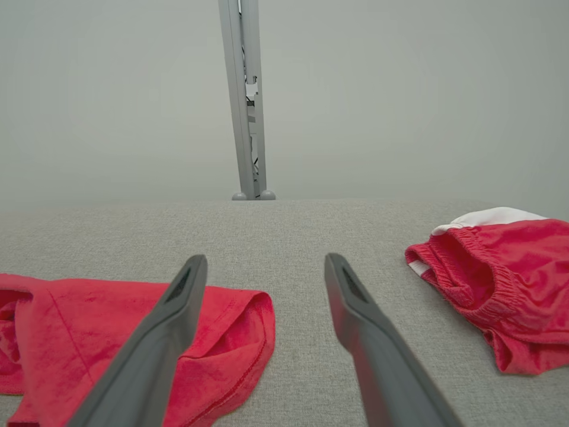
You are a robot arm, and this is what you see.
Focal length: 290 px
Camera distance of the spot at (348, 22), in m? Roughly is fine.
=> Maybe 0.59 meters.
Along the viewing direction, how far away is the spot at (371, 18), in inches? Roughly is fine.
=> I'd estimate 23 inches.
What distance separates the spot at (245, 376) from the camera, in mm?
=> 186 millimeters.
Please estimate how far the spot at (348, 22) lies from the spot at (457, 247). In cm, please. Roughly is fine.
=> Around 51 centimeters, point to point.
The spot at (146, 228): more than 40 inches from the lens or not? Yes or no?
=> no
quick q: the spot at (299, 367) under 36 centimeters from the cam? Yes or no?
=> yes
